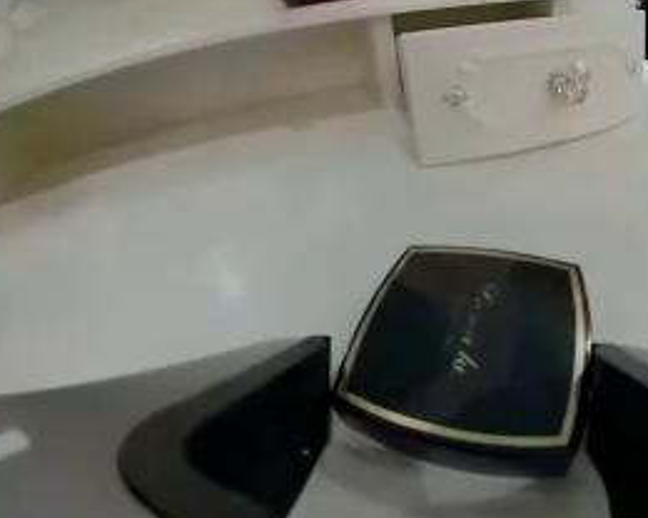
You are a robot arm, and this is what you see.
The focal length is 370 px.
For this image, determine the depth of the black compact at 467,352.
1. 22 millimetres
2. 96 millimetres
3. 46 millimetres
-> 2. 96 millimetres
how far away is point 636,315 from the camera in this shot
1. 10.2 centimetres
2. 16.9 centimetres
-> 1. 10.2 centimetres
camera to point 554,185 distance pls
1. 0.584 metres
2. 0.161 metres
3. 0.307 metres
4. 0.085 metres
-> 2. 0.161 metres
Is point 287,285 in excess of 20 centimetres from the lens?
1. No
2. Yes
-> 1. No
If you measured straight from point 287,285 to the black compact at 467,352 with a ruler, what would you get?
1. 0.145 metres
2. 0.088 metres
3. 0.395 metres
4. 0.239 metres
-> 2. 0.088 metres
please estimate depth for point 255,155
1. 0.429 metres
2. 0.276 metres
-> 2. 0.276 metres
